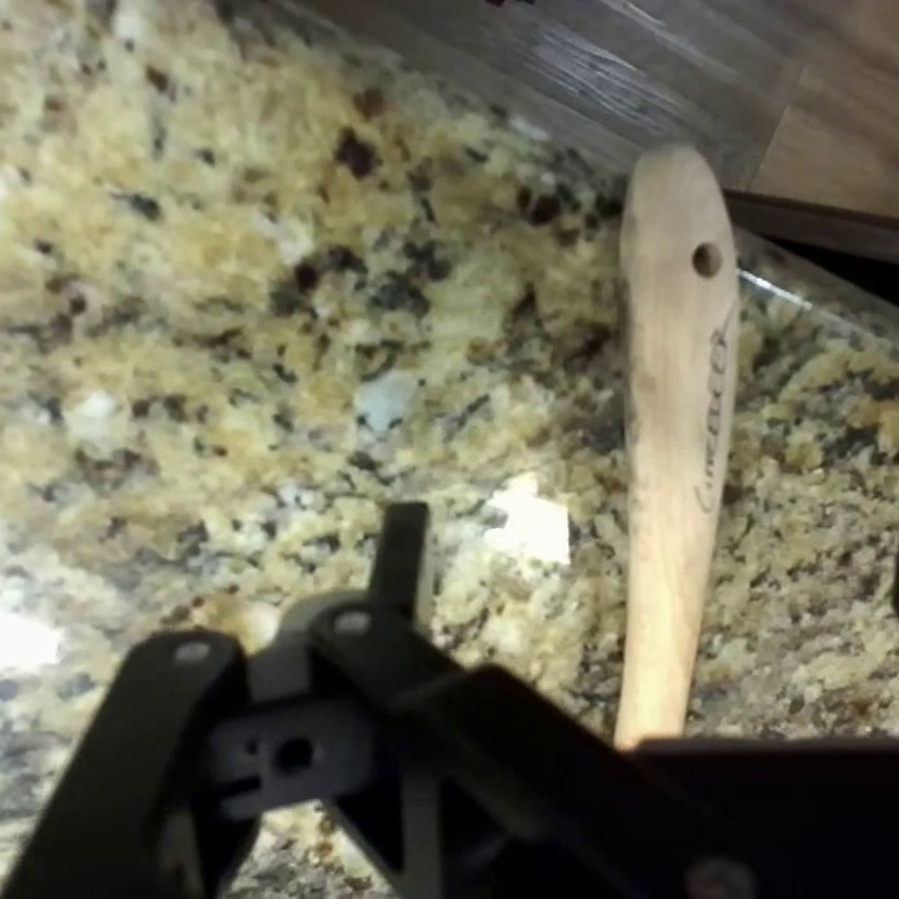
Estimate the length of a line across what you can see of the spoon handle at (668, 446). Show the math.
Real size ≈ 2.0 cm
Opposite edges: (627, 446), (729, 447)
Size in the image = √((729 − 627)² + (447 − 446)²) = 102 px
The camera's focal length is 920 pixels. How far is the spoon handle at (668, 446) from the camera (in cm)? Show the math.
Depth = focal length × real size ÷ size in the image = 920 × 2.0 ÷ 102 = 18.0 cm
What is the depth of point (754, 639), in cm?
23.5
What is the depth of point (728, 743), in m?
0.10
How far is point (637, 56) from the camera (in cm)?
102.2
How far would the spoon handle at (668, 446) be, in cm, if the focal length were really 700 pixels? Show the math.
Depth = focal length × real size ÷ size in the image = 700 × 2.0 ÷ 102 = 13.7 cm
